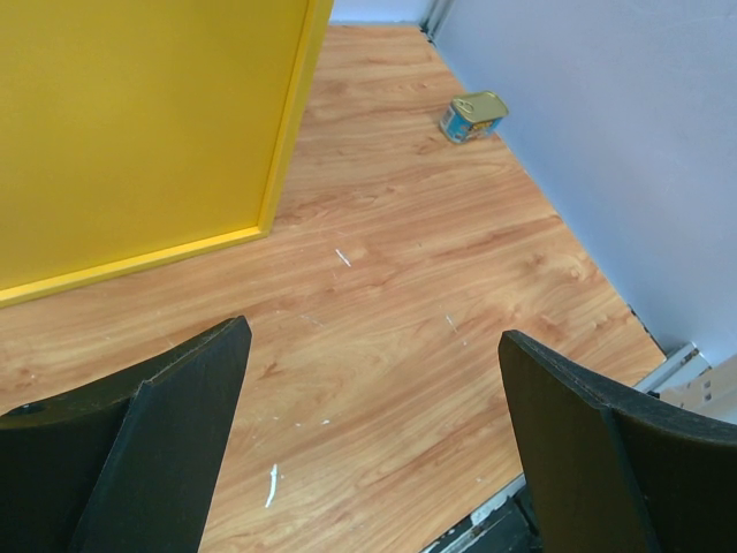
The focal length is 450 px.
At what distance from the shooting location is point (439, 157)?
26.24 inches

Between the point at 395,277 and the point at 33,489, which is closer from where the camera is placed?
the point at 33,489

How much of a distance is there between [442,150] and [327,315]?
0.344m

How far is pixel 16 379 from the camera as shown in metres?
0.353

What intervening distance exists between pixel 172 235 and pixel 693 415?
1.399 feet

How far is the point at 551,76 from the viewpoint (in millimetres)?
716

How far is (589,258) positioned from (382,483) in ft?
1.529

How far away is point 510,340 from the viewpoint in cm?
13.8

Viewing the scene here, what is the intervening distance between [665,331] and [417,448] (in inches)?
19.04

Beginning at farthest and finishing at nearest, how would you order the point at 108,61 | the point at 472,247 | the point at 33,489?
the point at 472,247, the point at 108,61, the point at 33,489

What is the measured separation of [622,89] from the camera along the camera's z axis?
63.6cm

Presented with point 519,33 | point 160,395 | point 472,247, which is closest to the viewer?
point 160,395

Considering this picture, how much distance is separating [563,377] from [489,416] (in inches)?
16.16

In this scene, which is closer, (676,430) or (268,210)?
(676,430)

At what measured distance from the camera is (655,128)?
2.020 feet

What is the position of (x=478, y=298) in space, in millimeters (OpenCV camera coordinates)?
(128, 23, 559)

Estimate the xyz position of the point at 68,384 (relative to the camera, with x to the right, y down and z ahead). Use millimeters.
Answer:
(-251, 84, 363)

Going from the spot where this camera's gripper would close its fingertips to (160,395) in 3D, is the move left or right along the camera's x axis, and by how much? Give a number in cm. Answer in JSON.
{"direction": "left", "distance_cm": 4.2}

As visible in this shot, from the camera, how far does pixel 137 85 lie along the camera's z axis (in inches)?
10.66

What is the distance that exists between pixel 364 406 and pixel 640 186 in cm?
52.2

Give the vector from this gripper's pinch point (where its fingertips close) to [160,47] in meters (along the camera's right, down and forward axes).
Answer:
(-0.124, -0.153, 0.109)

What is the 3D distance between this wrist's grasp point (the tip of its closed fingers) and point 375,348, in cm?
33.2

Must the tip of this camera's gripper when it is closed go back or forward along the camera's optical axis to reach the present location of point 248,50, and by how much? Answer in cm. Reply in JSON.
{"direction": "forward", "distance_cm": 14.1}

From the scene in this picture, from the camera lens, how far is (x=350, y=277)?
1.672 feet

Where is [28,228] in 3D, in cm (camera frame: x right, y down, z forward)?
(-25.4, -3.8, 32.5)

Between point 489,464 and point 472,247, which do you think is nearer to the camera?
point 489,464

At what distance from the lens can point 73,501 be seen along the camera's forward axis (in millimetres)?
65
